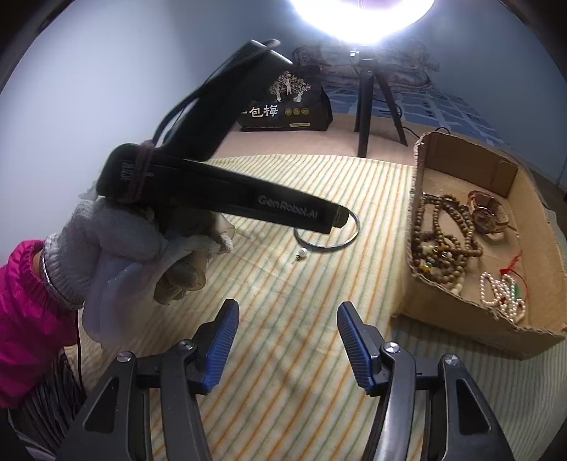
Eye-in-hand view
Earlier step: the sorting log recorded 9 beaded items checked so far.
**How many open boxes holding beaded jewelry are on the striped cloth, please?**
Just one

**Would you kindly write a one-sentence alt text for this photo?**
A gloved hand holds a black device over a striped tabletop, beside an open box of beaded jewelry.

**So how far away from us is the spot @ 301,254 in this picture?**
Roughly 20.7 centimetres.

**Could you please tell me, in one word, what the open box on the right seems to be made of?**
Cardboard

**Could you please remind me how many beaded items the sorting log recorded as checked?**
9 beaded items

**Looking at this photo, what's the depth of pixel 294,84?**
Its depth is about 36.9 centimetres.

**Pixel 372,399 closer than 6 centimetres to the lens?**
No.

